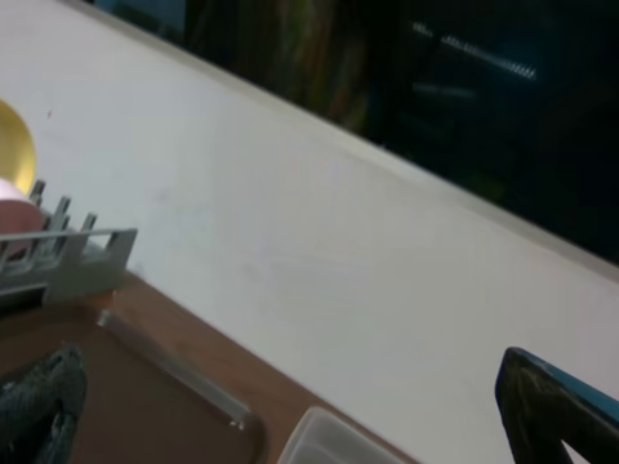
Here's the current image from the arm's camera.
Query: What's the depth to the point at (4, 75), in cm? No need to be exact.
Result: 75cm, roughly.
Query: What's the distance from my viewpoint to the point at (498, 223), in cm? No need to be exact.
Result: Maybe 59cm.
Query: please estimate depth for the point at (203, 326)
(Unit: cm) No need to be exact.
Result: The depth is 66cm.
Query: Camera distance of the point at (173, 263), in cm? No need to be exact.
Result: Looks like 68cm.
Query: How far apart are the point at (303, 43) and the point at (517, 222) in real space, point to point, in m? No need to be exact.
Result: They're about 0.48m apart.
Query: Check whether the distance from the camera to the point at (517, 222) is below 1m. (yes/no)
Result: yes
